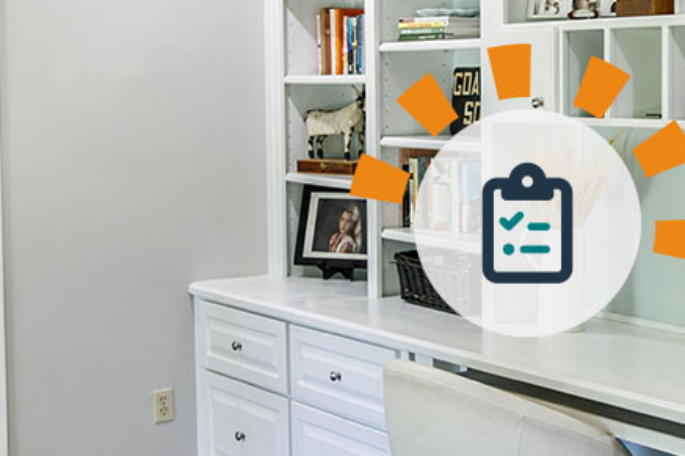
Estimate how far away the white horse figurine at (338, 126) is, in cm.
503.9
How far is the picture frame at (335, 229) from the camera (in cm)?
509.8
